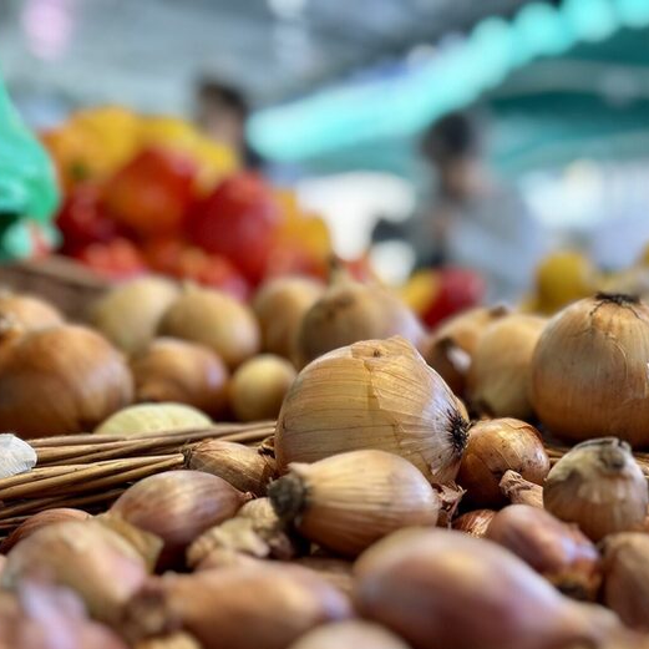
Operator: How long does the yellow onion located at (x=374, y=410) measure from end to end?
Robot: 81 millimetres or so.
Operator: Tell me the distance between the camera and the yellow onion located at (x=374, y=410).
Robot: The camera is 576 millimetres from the yellow onion located at (x=374, y=410).
